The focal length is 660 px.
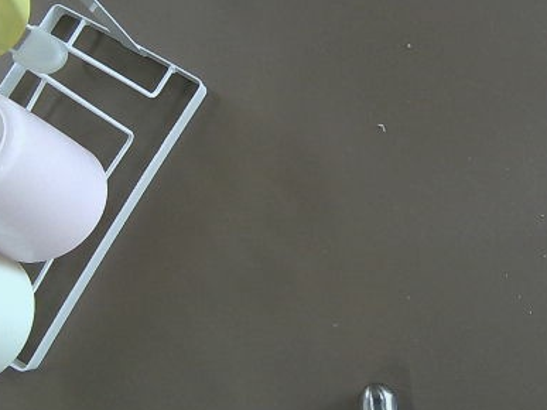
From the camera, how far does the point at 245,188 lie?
1.510 ft

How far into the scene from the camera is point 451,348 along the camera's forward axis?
42.4 centimetres

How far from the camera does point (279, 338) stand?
1.446ft

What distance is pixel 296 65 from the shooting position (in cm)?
46.9

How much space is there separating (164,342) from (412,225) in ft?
0.602

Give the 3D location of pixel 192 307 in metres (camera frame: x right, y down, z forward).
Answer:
(-0.054, 0.069, 0.452)

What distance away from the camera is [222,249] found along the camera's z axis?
17.95 inches

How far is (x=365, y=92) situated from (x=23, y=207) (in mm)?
239

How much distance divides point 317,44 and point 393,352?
0.221m

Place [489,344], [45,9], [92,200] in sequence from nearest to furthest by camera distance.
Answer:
1. [92,200]
2. [489,344]
3. [45,9]

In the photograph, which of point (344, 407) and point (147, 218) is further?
point (147, 218)

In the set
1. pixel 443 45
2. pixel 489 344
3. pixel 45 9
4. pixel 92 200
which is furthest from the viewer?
pixel 45 9

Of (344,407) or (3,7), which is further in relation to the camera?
(344,407)

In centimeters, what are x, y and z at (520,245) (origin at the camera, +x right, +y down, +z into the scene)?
(16.4, 2.7, 42.7)

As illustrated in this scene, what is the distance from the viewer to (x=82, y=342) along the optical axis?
459 millimetres

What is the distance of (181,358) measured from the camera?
0.448 meters

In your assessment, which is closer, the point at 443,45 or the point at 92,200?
the point at 92,200

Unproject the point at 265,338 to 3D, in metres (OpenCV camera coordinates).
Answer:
(-0.005, 0.088, 0.442)

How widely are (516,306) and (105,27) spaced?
351mm

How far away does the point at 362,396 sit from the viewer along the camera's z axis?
41.9 centimetres

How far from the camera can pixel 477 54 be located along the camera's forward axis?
1.480 ft

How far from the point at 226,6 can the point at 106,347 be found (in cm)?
25.6

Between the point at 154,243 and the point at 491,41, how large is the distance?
0.903 feet
